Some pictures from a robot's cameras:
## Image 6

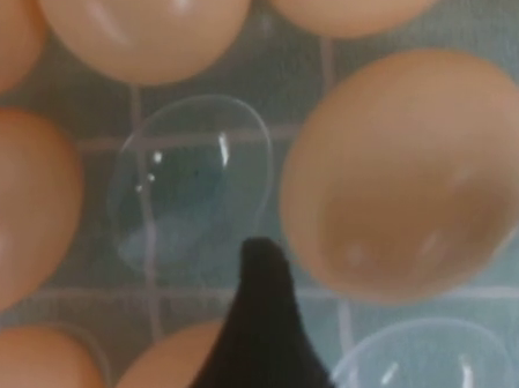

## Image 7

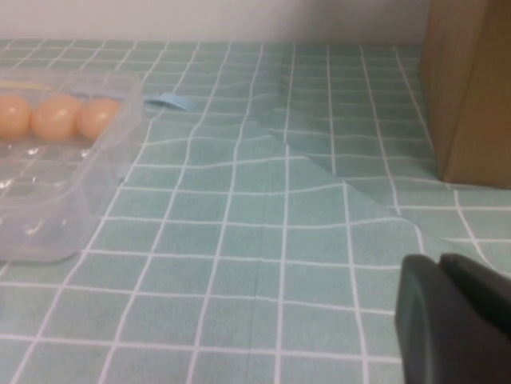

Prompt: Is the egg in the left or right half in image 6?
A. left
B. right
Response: B

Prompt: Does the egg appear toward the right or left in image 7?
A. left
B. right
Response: A

